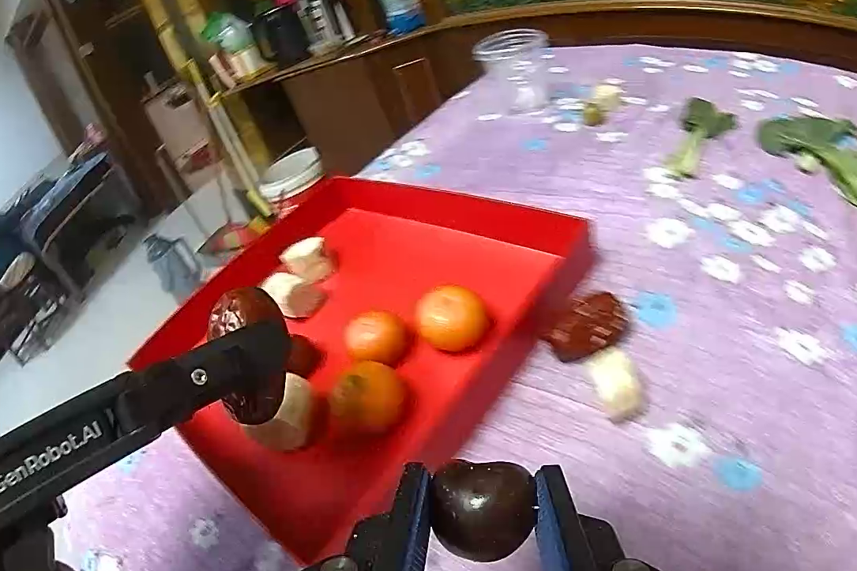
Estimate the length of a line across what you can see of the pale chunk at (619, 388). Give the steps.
True size: about 3.3 cm
Edges: (603, 351), (632, 418)
Apparent size = sqrt((632 - 603)^2 + (418 - 351)^2) = 73 px
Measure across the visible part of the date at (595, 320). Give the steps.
True size: about 4.5 cm
Edges: (546, 344), (625, 307)
Apparent size = sqrt((625 - 546)^2 + (344 - 307)^2) = 87 px
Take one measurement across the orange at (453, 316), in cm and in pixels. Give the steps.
True size: about 3.6 cm
Edges: (432, 346), (472, 291)
Apparent size = sqrt((472 - 432)^2 + (346 - 291)^2) = 68 px
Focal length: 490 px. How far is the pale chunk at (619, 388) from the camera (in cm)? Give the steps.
Distance = focal length * true size / apparent size = 490 * 3.3 / 73 = 22.2 cm
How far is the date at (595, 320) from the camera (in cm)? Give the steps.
Distance = focal length * true size / apparent size = 490 * 4.5 / 87 = 25.3 cm
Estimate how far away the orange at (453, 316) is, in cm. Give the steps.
Distance = focal length * true size / apparent size = 490 * 3.6 / 68 = 25.9 cm
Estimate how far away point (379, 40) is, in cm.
130.7
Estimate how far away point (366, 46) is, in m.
1.307
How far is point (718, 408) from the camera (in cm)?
20.6
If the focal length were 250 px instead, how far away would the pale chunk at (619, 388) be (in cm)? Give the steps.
Distance = focal length * true size / apparent size = 250 * 3.3 / 73 = 11.3 cm
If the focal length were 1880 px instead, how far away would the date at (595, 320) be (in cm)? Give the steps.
Distance = focal length * true size / apparent size = 1880 * 4.5 / 87 = 97.2 cm
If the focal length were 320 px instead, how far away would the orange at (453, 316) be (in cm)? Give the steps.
Distance = focal length * true size / apparent size = 320 * 3.6 / 68 = 16.9 cm
